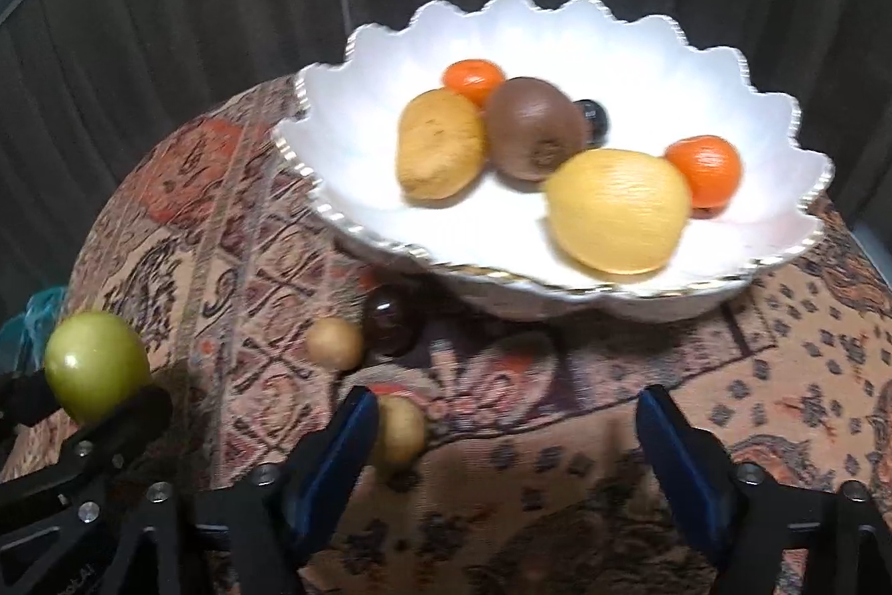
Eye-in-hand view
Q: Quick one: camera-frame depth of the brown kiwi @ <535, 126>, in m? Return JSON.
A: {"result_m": 0.186}
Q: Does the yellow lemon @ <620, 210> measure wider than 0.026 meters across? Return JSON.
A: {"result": true}
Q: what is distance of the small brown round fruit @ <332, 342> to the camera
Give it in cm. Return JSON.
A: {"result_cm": 14.7}
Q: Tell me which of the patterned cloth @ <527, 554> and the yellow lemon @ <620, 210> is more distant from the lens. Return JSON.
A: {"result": "yellow lemon"}
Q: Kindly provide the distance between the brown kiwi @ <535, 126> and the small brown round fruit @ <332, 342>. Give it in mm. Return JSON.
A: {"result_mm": 132}
